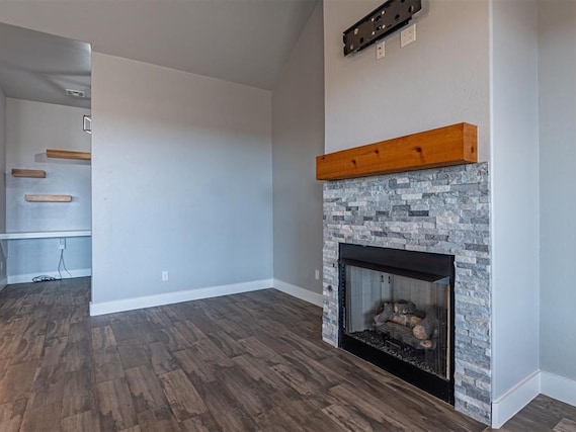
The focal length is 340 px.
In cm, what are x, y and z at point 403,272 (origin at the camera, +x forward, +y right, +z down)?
(222, 75, 37)

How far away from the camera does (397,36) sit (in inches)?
89.9

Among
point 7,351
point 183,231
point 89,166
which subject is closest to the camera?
point 7,351

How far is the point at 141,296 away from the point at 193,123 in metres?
2.20

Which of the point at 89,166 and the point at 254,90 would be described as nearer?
the point at 254,90

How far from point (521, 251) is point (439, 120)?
903mm

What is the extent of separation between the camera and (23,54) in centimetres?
388

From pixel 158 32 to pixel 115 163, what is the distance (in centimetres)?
148

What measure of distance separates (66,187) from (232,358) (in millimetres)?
4771

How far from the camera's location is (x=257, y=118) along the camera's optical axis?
4867 mm

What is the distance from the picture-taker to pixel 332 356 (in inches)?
105

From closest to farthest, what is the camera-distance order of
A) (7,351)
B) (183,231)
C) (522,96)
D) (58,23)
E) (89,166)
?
(522,96) < (7,351) < (58,23) < (183,231) < (89,166)

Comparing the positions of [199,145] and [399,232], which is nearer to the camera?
[399,232]

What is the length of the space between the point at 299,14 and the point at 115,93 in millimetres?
2245

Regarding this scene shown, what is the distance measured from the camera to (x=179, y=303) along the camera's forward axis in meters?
4.20

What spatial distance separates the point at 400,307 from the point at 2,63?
203 inches

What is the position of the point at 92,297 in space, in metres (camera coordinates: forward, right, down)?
(3.75, -2.13, 0.89)

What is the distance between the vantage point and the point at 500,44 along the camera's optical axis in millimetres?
1836

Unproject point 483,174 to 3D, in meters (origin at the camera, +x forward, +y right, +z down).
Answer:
(1.81, 1.04, -0.22)

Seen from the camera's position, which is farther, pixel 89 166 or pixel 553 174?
pixel 89 166

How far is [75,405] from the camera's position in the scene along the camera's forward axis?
204 centimetres

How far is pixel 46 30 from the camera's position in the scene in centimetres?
338

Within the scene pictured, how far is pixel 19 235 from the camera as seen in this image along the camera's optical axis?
511 centimetres
